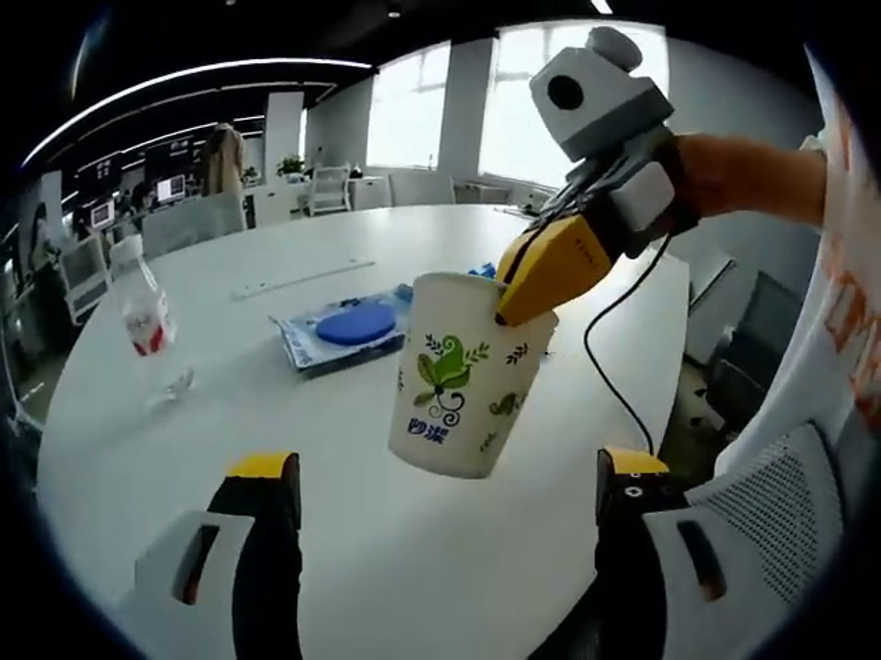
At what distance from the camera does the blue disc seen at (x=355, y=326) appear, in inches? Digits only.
13.4

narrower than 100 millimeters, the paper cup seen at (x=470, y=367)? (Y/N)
Y

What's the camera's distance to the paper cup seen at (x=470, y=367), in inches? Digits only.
4.4

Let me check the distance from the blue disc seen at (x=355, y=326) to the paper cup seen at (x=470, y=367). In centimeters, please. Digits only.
26.0

